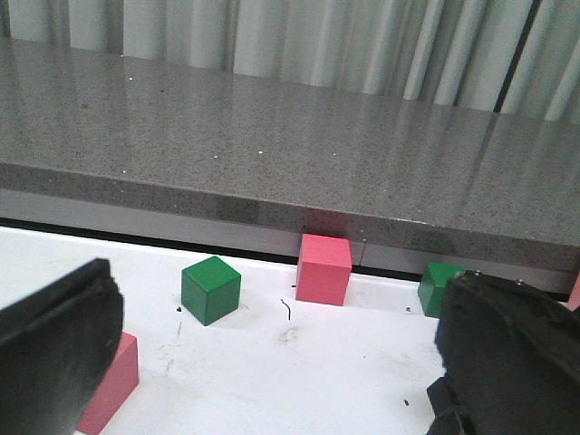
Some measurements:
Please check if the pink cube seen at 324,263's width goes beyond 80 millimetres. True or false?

false

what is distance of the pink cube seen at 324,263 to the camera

518 millimetres

